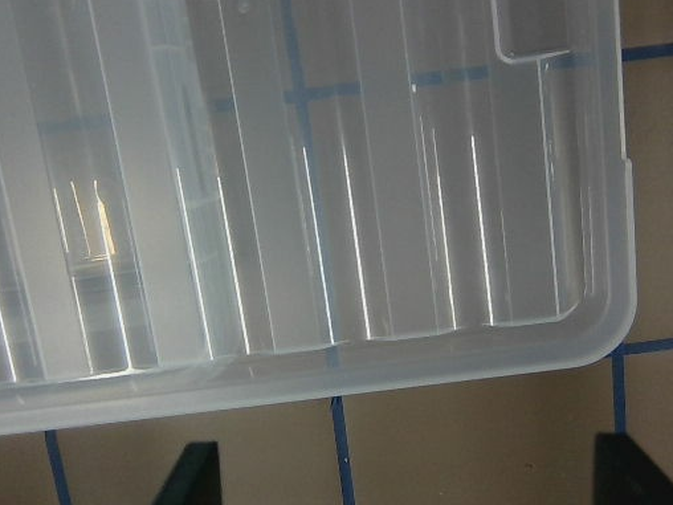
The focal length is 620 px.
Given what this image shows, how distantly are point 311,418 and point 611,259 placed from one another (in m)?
0.313

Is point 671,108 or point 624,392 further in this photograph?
point 624,392

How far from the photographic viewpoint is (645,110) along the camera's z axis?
1.546ft

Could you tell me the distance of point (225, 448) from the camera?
1.768ft

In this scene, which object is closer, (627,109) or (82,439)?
(627,109)

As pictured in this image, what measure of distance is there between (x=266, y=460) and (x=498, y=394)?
0.207 m

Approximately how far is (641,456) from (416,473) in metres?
0.437

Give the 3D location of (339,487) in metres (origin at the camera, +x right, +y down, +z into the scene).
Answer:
(0.003, 0.204, 0.545)

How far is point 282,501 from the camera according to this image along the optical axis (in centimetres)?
54.9

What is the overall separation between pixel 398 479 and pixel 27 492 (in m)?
0.321

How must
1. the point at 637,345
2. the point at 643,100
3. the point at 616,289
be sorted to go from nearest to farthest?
the point at 616,289, the point at 643,100, the point at 637,345

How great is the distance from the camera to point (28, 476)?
1.791 feet

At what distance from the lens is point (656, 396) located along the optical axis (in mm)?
523

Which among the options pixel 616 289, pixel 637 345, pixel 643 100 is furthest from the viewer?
pixel 637 345

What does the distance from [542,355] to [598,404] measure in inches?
9.77

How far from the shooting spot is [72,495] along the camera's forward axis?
54.9 cm

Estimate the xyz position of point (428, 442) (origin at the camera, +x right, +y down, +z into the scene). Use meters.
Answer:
(0.079, 0.163, 0.535)

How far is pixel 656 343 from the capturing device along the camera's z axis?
1.685ft

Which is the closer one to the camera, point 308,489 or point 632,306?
point 632,306

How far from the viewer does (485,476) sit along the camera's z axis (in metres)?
0.542

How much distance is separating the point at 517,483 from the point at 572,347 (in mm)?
280

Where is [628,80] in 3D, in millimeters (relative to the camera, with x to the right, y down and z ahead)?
(227, -134, 467)

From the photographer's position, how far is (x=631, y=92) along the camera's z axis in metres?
0.469
